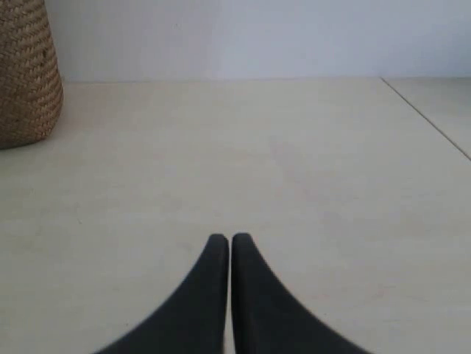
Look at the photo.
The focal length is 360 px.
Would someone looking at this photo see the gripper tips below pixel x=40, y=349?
No.
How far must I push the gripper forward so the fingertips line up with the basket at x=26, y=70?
338 millimeters.
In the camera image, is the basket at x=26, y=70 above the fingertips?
Yes.
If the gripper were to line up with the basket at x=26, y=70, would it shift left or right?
Left.
